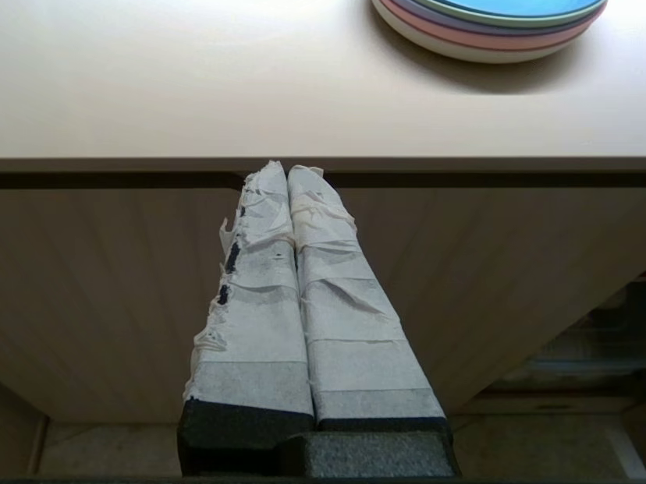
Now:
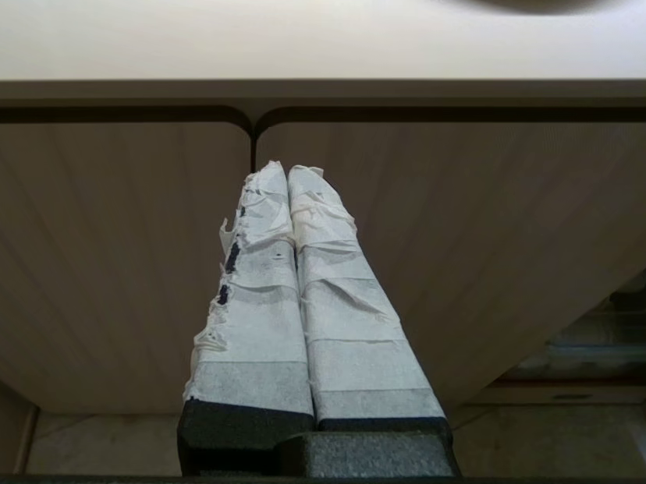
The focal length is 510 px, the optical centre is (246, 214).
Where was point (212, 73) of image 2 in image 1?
[218, 151]
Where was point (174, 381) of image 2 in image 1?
[178, 394]
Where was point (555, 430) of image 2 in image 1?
[538, 438]
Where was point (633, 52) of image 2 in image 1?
[579, 131]
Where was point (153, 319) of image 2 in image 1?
[160, 341]
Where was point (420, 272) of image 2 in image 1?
[403, 303]
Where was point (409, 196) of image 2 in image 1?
[390, 244]
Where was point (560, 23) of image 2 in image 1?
[518, 102]
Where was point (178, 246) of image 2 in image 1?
[185, 283]
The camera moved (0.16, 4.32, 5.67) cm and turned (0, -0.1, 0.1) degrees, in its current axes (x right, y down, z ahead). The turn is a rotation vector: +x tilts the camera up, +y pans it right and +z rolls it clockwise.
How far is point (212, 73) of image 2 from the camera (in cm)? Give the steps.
Same point in image 1: (218, 151)
Lens distortion: small
With the camera's turn undone = (218, 151) rotated by (0, 0.1, -0.1) degrees = (219, 151)
Disparity in y = 151 - 73 = 78 px
Pixels from centre = 151 - 214 = -63 px
Depth = (focal length * move down - pixels from centre * move ahead) / disparity = (510 * 4.32 - (-63) * 5.67) / 78 = (2203.2 - (-357.21)) / 78 = 2560.41 / 78 = 32.8 cm
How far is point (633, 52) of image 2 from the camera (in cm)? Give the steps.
Same point in image 1: (579, 131)
Lens distortion: small
With the camera's turn undone = (579, 131) rotated by (0, 0.1, -0.1) degrees = (580, 130)
Disparity in y = 130 - 52 = 78 px
Pixels from centre = 130 - 214 = -84 px
Depth = (focal length * move down - pixels from centre * move ahead) / disparity = (510 * 4.32 - (-84) * 5.67) / 78 = (2203.2 - (-476.28)) / 78 = 2679.48 / 78 = 34.4 cm
